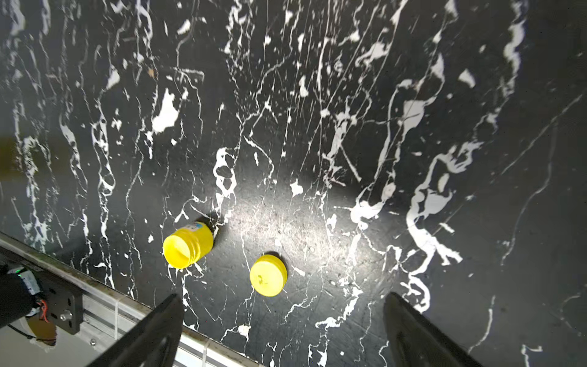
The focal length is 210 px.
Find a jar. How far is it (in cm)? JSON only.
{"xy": [188, 246], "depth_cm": 17.9}
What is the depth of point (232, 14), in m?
0.171
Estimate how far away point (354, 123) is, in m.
0.157
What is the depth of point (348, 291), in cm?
17.8
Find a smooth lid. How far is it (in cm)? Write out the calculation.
Position in the image: (268, 275)
Endpoints: (255, 289), (282, 262)
Span in pixels = sqrt((282 - 255)^2 + (289 - 262)^2) = 38 px
Actual span: about 3.6 cm
Distance from the camera = focal length * actual span / span in pixels = 210 * 3.6 / 38 = 19.9 cm
